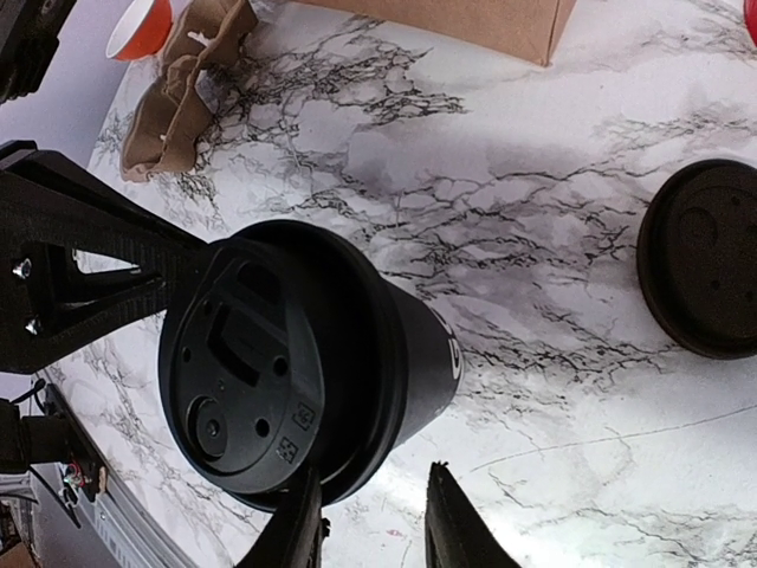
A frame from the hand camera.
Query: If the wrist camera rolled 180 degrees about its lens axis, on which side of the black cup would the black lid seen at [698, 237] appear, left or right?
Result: Left.
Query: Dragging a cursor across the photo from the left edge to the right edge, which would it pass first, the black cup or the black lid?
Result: The black cup.
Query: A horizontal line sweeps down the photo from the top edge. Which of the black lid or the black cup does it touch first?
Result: The black lid.
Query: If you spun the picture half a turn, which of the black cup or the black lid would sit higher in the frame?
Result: The black cup.
